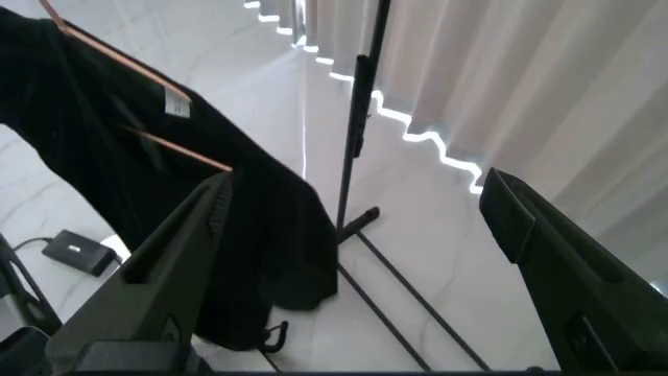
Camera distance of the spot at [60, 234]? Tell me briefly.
Close to 115.9 cm.
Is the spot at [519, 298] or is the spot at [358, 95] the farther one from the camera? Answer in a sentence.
The spot at [519, 298] is further away.
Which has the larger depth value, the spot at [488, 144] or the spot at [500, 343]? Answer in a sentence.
The spot at [488, 144] is deeper.
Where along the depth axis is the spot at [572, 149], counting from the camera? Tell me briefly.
Looks like 111.8 cm.
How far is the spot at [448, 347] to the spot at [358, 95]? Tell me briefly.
approx 82.0 cm
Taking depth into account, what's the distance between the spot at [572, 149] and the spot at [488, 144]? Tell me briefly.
31.2 cm or so.
